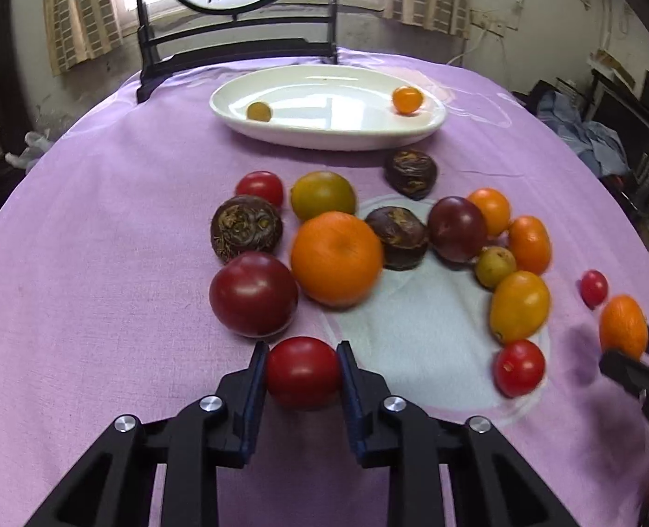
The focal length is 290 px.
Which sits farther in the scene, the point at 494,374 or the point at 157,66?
the point at 157,66

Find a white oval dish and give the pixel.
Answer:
(329, 107)

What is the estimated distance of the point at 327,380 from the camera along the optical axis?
0.101 metres

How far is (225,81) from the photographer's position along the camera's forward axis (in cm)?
37.0

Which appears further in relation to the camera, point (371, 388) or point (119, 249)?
point (119, 249)

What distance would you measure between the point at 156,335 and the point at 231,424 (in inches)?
3.37

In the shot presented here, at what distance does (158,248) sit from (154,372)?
8.4 centimetres

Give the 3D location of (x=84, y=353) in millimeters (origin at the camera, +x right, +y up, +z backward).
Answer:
(-137, -50, -115)

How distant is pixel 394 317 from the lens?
0.146 m

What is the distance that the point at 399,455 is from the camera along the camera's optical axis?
0.059m

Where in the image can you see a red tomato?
(301,371)

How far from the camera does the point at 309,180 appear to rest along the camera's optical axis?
0.168m

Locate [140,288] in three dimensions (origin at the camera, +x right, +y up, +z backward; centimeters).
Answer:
(-10.9, -1.4, -14.5)

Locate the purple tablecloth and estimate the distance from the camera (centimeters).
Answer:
[96,276], 14.6 centimeters

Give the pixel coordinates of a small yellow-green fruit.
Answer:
[258,112]

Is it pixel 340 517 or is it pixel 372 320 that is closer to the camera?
pixel 340 517

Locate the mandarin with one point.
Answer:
(622,327)

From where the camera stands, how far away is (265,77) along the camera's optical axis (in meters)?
0.326

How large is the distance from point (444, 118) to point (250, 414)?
0.945 ft

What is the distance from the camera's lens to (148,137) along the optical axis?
0.845 ft

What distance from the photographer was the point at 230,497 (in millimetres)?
86

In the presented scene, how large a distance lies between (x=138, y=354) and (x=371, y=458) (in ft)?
0.409
